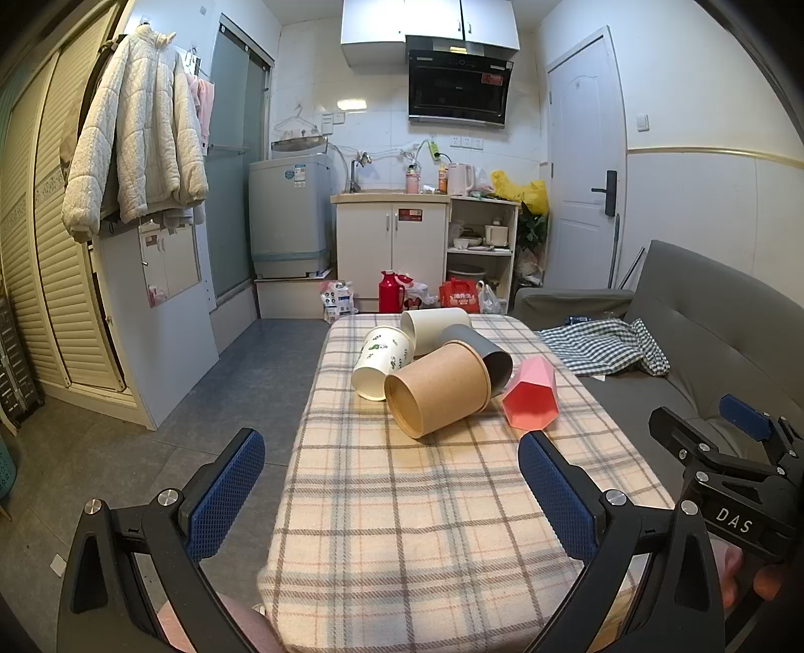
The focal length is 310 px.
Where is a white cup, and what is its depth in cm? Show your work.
Pixel: (386, 350)
Opposite edges: (357, 392), (401, 331)
Size in pixels = sqrt((401 - 357)^2 + (392 - 331)^2) = 75 px
Actual size: about 9.9 cm
Distance from the camera = focal length * actual size / size in pixels = 310 * 9.9 / 75 = 40.9 cm
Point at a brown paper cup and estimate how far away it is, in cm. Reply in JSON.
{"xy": [445, 386], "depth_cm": 30.0}
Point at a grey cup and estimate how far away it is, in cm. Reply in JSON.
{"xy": [498, 361], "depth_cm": 38.3}
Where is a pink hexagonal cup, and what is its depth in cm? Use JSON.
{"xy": [528, 400], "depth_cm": 32.3}
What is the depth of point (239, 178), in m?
1.598
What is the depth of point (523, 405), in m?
0.330
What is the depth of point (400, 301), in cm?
175.1
